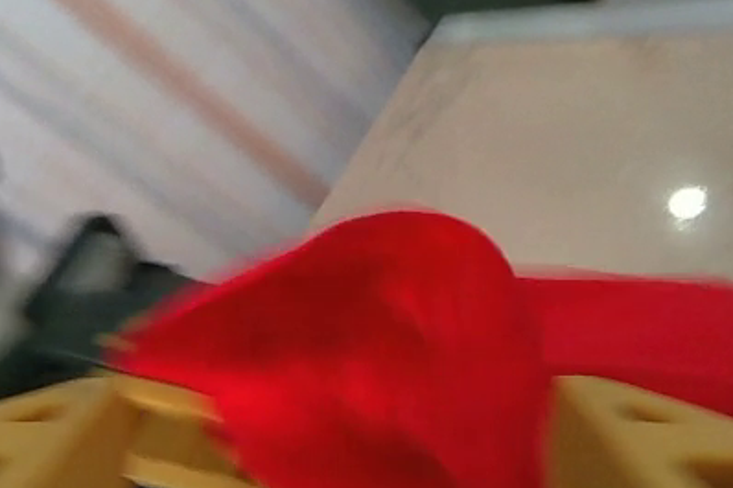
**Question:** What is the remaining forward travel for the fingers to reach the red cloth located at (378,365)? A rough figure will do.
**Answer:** 1 centimetre

